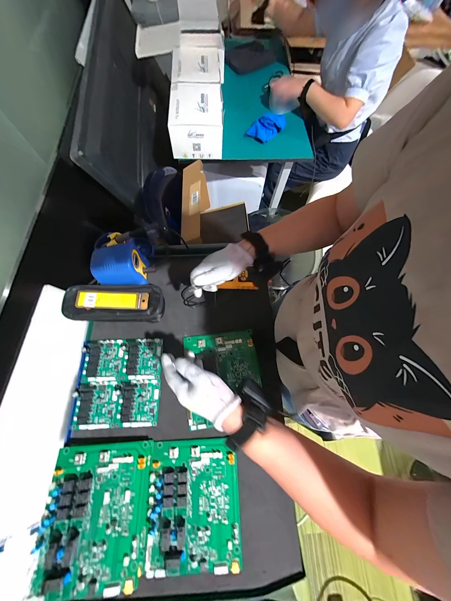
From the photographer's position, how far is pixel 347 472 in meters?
0.260

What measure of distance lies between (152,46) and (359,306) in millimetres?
1331

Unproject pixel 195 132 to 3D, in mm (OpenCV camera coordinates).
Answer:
(-111, -619, 761)

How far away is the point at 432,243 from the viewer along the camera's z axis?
0.562ft

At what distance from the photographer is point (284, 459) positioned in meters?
0.268

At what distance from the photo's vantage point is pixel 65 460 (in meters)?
0.401

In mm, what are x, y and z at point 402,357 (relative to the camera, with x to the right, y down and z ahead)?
(153, 49, 179)

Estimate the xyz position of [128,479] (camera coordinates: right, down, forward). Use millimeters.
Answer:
(-187, 344, 399)

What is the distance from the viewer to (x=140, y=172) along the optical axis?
0.893 meters

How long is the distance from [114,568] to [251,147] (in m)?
1.257

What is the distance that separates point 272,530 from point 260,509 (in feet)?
0.116

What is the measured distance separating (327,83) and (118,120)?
0.976 meters

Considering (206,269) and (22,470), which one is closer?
(206,269)

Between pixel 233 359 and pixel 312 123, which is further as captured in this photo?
pixel 312 123

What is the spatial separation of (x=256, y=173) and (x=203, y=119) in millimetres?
443

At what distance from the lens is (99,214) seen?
1081 millimetres

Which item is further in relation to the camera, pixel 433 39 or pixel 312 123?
pixel 433 39

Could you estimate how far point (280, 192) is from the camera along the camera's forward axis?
1.120m

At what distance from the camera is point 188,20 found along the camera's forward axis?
883 millimetres

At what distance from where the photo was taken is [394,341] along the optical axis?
0.614 feet

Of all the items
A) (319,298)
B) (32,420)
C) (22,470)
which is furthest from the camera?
(32,420)

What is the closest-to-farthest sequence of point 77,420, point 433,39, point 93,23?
point 77,420
point 93,23
point 433,39

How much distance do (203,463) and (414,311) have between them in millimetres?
453
